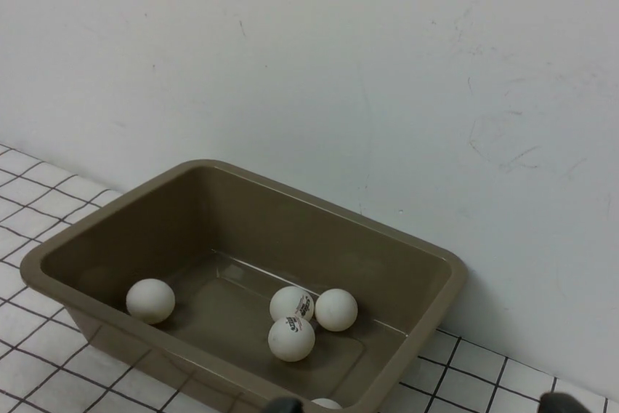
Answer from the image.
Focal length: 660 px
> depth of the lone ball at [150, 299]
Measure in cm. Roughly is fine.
57 centimeters
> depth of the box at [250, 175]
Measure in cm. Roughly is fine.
63 centimeters
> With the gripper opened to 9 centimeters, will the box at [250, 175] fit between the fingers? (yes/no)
no
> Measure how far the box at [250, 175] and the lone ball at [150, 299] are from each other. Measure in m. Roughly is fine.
0.15 meters
